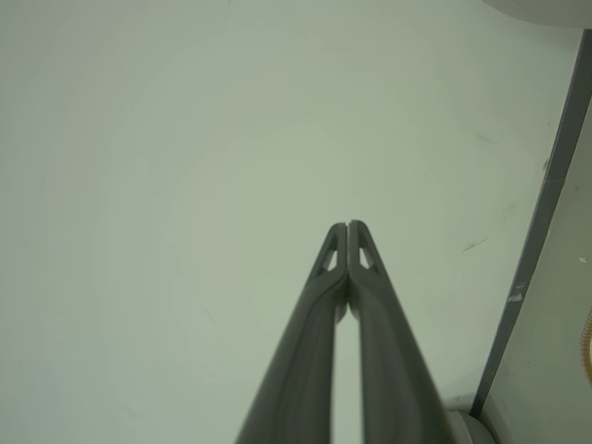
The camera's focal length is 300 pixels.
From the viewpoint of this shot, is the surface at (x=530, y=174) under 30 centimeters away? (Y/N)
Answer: N
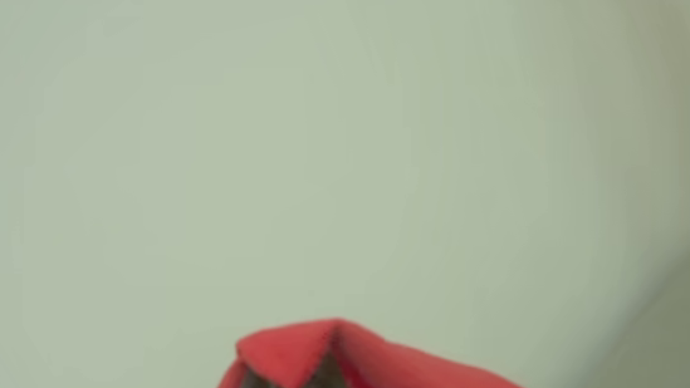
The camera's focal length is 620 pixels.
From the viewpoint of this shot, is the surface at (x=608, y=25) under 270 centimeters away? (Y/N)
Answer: Y
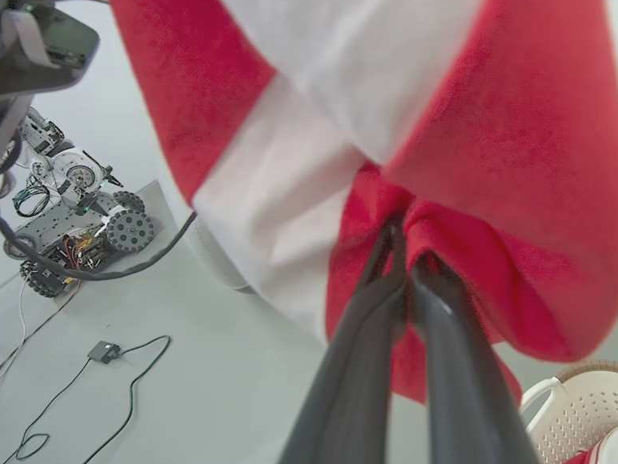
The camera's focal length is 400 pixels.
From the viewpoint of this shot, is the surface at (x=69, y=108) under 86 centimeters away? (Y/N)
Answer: N
